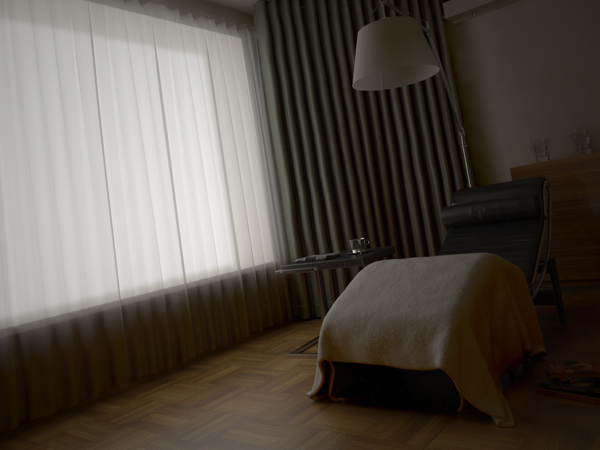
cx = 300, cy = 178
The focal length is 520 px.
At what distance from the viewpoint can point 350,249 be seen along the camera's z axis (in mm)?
3908

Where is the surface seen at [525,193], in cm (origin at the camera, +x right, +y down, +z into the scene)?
(133, 9, 305)

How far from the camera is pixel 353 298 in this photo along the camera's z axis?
7.22ft

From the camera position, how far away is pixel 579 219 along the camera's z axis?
3.43 metres

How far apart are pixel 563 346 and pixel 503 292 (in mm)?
584

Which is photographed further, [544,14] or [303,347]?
[544,14]

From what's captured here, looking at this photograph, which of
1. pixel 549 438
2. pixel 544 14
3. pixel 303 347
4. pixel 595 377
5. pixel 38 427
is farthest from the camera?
pixel 544 14

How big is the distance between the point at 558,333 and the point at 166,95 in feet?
8.61

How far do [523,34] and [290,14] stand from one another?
1816 mm

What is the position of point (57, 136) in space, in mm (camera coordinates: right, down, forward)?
(-1277, -222, 2729)

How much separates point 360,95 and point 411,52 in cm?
158

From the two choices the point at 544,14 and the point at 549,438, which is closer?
the point at 549,438

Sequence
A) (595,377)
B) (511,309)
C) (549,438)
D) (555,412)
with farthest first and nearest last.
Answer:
1. (511,309)
2. (595,377)
3. (555,412)
4. (549,438)

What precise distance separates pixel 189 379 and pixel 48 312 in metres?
0.81

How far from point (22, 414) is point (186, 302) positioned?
1.01m

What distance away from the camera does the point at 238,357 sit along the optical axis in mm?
3133

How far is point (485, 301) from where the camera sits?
2001 mm

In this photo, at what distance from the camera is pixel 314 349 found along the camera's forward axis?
3038mm

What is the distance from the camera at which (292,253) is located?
3940mm

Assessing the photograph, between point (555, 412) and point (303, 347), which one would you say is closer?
point (555, 412)

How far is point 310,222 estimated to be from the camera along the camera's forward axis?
395 centimetres

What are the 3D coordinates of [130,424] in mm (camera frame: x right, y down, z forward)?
(-742, 1077, 2264)

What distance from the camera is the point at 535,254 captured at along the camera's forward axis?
273 cm
